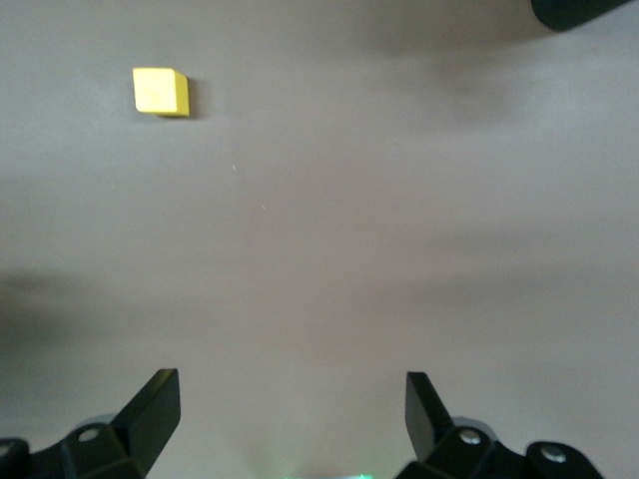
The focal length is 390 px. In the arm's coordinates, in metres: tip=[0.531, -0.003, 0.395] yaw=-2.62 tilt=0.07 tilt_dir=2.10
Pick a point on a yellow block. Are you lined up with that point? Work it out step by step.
Yellow block: at (161, 89)
Where the gripper would land: (311, 231)
Offset right in the image ≈ -0.177 m
Offset up in the image ≈ 0.185 m
Image right, in the arm's axes = (cos(yaw), sin(yaw)) = (cos(-2.62), sin(-2.62)) = (-0.867, -0.498)
Image up, in the arm's axes = (-sin(yaw), cos(yaw)) = (0.498, -0.867)
Move = offset right × image right + offset up × image up = -0.177 × (-0.867, -0.498) + 0.185 × (0.498, -0.867) = (0.246, -0.072) m
Target = tip + move = (0.531, -0.003) + (0.246, -0.072) = (0.777, -0.075) m
Length of the move = √(0.246² + (-0.072)²) = 0.256 m
Lined up (within 0.02 m)? 0.256 ≥ 0.02, so no
